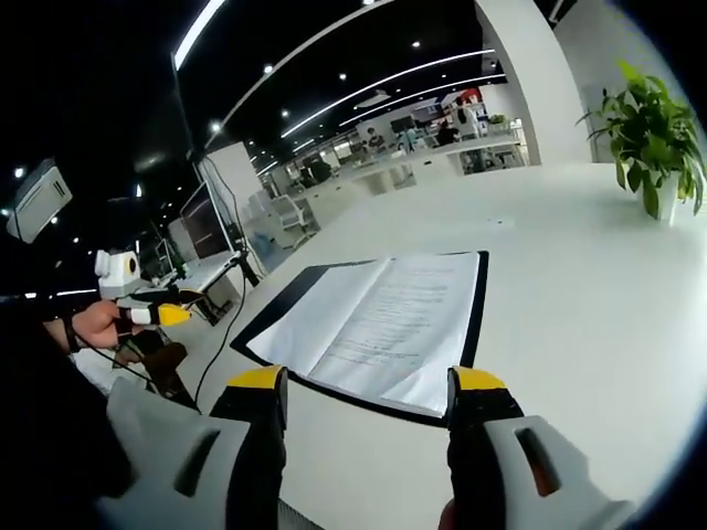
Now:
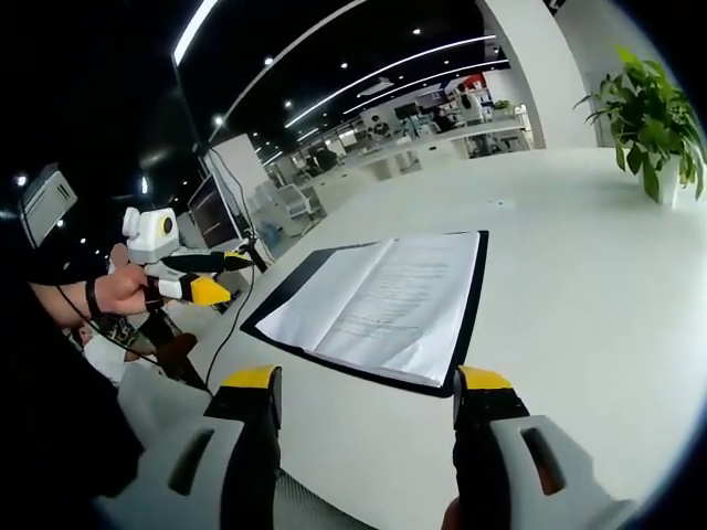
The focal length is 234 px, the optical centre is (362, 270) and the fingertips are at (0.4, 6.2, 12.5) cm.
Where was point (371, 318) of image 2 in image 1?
[368, 344]
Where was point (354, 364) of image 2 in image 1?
[351, 393]
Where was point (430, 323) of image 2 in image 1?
[430, 351]
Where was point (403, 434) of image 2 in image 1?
[404, 464]
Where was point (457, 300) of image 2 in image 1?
[458, 327]
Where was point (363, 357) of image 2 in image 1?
[361, 385]
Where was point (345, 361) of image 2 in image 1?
[342, 389]
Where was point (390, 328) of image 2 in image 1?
[389, 355]
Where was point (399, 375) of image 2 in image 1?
[399, 405]
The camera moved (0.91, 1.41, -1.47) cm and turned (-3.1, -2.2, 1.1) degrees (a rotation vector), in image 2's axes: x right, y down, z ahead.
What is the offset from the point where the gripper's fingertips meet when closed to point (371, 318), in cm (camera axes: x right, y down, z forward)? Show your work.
Same point in image 1: (368, 344)
Lens distortion: too large to triangulate
Depth by eye ≈ 32.2 cm
Right of the camera ≈ 1.4 cm
Down from the camera ≈ 6.8 cm
Offset = (right, down, depth) − fingertips = (1.4, 6.8, 32.2) − (0.4, 6.2, 12.5) = (1.0, 0.6, 19.7) cm
Between the fingers? no
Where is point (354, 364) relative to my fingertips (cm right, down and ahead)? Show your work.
Same point in image 1: (351, 393)
Lens distortion: too large to triangulate
Depth by eye ≈ 26.7 cm
Right of the camera ≈ -1.0 cm
Down from the camera ≈ 11.5 cm
Offset = (right, down, depth) − fingertips = (-1.0, 11.5, 26.7) − (0.4, 6.2, 12.5) = (-1.4, 5.3, 14.2) cm
Between the fingers? no
